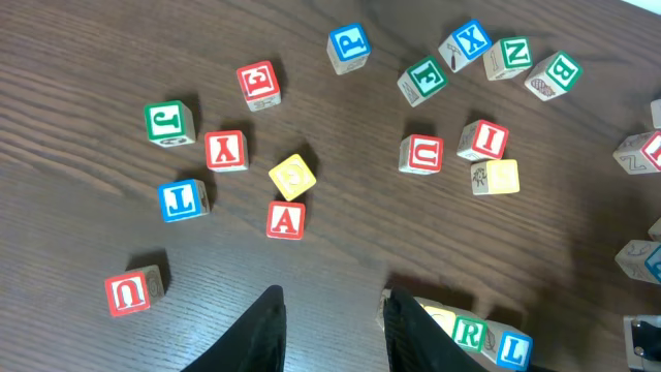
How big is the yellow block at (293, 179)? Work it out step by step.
Physical span ≈ 3.1 cm
Opposite edges: (282, 163), (303, 192)
Span in pixels = √((303 − 282)² + (192 − 163)²) = 36 px
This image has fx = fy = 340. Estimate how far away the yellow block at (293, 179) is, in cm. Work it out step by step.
Distance = focal length × physical span ÷ span in pixels = 340 × 3.1 ÷ 36 = 29.3 cm
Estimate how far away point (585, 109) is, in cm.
35.0
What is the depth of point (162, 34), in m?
0.31
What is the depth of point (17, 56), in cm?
29.5
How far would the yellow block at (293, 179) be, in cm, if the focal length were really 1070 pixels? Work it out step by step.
Distance = focal length × physical span ÷ span in pixels = 1070 × 3.1 ÷ 36 = 92.1 cm
